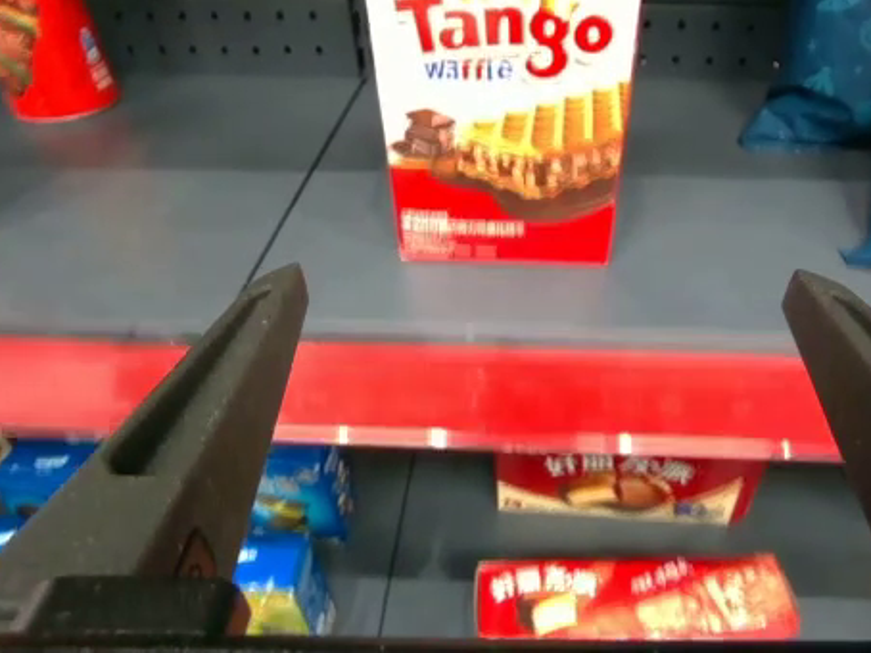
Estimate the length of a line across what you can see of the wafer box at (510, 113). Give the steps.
True size ≈ 10.7 cm
Edges: (382, 113), (630, 113)
Size in pixels = 630 - 382 = 248 px
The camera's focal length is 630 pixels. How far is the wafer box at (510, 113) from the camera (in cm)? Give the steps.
Depth = focal length · true size / size in pixels = 630 · 10.7 / 248 = 27.2 cm
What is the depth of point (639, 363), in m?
0.261
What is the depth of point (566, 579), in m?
0.514
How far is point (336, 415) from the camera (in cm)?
27.4
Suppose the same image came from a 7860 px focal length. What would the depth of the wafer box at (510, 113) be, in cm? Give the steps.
Depth = focal length · true size / size in pixels = 7860 · 10.7 / 248 = 339.1 cm
